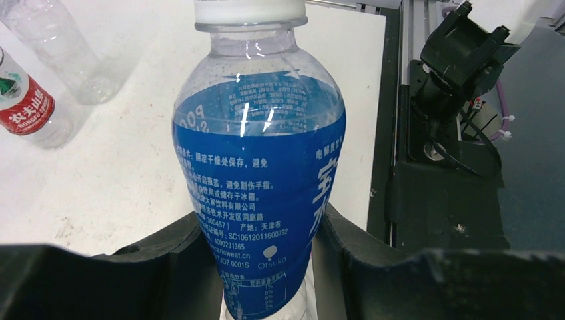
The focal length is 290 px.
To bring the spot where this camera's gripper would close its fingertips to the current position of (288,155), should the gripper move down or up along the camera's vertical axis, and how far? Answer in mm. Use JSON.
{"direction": "up", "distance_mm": 19}

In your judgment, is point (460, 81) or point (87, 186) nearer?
point (460, 81)

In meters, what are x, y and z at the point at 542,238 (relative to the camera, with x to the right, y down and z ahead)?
(0.319, 0.091, 0.347)

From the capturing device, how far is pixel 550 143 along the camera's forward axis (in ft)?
1.360

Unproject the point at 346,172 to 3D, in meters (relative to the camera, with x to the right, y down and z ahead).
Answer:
(0.088, 0.012, 0.387)

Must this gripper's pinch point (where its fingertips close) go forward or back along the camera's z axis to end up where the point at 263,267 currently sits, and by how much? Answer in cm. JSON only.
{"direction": "back", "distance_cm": 5.7}

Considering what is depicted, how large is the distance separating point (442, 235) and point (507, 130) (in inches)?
8.29

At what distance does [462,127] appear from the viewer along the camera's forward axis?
0.426 m

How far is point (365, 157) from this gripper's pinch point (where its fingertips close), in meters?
0.279

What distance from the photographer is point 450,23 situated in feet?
1.022

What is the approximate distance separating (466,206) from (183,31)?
531 mm

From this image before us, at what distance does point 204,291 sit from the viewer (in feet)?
0.303

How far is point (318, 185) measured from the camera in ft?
0.276

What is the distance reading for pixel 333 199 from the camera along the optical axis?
0.368 metres

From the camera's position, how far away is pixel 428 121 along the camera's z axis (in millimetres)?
419

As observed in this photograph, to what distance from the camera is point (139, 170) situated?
1.254ft

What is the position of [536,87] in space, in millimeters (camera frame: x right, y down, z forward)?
(419, -126, 468)

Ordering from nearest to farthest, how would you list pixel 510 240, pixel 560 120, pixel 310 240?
pixel 310 240 → pixel 510 240 → pixel 560 120

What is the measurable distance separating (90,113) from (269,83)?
45.3cm

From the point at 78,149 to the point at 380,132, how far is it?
0.428 m

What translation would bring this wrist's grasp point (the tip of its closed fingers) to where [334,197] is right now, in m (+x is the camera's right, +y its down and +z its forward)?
(0.073, 0.027, 0.220)

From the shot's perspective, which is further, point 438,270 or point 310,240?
point 310,240

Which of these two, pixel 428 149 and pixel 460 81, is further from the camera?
pixel 428 149

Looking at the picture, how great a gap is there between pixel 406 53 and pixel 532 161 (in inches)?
9.98

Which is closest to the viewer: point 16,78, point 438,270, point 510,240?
point 438,270

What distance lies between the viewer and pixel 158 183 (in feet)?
1.227

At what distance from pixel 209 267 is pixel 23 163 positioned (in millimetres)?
432
